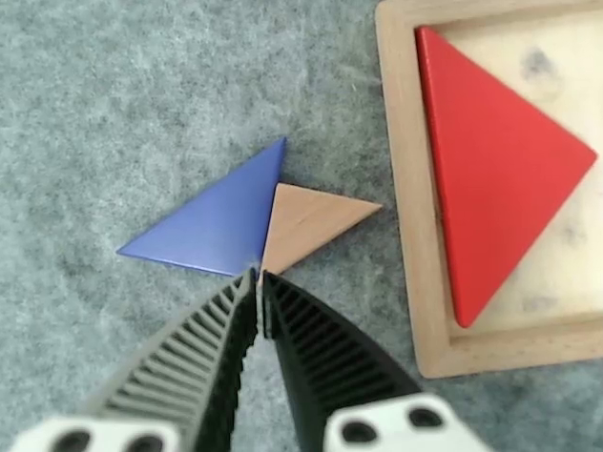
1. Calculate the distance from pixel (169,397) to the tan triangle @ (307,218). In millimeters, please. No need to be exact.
63 millimeters
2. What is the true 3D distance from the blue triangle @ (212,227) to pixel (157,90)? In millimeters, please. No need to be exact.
45 millimeters
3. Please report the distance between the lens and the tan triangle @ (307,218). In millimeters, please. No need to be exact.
126 millimeters
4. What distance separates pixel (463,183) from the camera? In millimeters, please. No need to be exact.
124 millimeters
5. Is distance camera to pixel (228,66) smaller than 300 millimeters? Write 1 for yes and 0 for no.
1
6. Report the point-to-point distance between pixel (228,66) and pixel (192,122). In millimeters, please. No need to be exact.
20 millimeters
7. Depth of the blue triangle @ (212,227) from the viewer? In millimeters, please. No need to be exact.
128 millimeters
